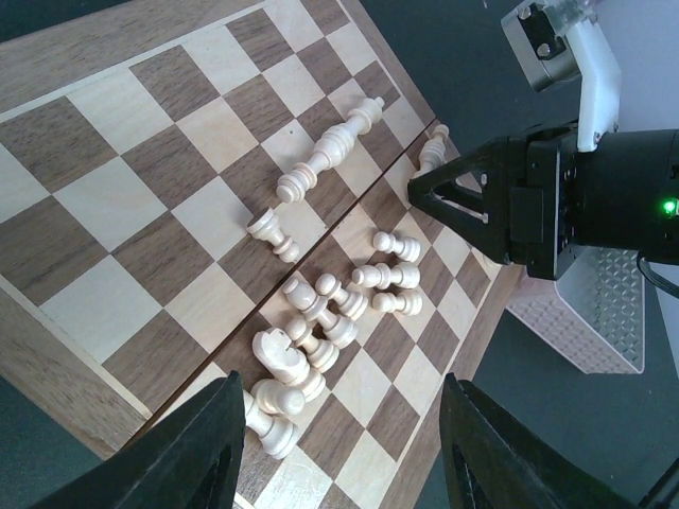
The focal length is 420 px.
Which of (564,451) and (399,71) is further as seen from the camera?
(564,451)

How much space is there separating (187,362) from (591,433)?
16.28 inches

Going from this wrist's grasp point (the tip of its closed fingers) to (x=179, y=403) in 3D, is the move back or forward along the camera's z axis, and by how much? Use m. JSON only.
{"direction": "forward", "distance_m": 0.072}

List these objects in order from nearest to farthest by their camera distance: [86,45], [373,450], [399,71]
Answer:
[86,45] → [373,450] → [399,71]

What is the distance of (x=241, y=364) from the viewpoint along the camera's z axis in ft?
0.612

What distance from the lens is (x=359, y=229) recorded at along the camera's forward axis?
0.244m

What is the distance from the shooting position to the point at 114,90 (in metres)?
0.178

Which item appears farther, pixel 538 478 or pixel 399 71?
pixel 399 71

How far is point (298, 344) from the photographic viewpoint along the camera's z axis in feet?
0.643

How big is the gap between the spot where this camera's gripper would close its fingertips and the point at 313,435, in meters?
0.119

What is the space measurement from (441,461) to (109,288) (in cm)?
23.4

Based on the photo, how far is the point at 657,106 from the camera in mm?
632

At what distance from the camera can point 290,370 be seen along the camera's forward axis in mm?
184

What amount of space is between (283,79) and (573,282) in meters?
0.374

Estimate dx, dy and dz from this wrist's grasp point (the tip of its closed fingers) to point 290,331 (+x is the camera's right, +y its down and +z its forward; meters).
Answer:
(-0.025, 0.002, 0.100)

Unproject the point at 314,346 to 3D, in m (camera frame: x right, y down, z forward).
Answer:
(-0.013, 0.043, 0.199)

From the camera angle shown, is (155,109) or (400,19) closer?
(155,109)

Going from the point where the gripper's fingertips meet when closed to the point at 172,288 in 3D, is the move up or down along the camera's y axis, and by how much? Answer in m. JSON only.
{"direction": "up", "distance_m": 0.020}

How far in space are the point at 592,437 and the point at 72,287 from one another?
0.464 metres

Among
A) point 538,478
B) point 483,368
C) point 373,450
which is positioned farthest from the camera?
point 483,368

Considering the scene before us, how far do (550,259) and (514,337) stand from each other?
193 millimetres

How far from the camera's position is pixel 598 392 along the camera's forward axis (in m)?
0.435

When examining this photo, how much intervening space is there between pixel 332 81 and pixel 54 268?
0.599 ft

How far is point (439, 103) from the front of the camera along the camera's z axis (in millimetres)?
361

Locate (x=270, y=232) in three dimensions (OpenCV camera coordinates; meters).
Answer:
(-0.033, -0.011, 0.196)

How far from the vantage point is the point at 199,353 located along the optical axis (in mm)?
177

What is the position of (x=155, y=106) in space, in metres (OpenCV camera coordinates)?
(-0.084, -0.068, 0.187)
